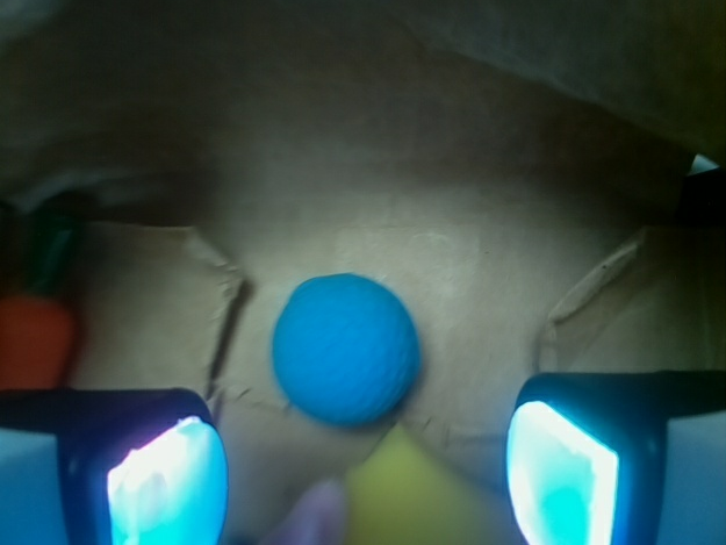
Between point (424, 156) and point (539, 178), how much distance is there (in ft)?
0.124

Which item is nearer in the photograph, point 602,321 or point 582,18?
point 582,18

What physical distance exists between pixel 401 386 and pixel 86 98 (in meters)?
0.123

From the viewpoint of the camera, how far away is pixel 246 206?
14.2cm

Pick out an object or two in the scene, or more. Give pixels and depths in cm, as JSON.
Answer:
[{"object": "yellow sponge wedge", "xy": [415, 500], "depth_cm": 9.0}, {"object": "blue ball", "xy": [345, 349], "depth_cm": 9.5}]

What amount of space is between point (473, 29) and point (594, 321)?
8.5 centimetres

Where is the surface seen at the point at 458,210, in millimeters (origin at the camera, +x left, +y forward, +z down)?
(-32, 130, -21)

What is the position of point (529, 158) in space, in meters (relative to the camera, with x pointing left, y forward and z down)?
(-0.053, 0.123, -0.036)

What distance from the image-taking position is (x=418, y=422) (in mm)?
119

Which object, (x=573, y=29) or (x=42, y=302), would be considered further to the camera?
(x=42, y=302)

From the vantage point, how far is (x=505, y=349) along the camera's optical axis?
0.119 metres

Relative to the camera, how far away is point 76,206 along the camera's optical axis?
144 millimetres

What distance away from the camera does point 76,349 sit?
0.457 feet

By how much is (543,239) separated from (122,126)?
0.143 metres

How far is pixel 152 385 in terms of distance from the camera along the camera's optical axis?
0.132 meters

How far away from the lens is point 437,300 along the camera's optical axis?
0.414 ft

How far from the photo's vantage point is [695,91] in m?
0.064

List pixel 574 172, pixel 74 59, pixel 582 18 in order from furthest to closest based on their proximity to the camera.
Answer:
pixel 574 172 > pixel 74 59 > pixel 582 18
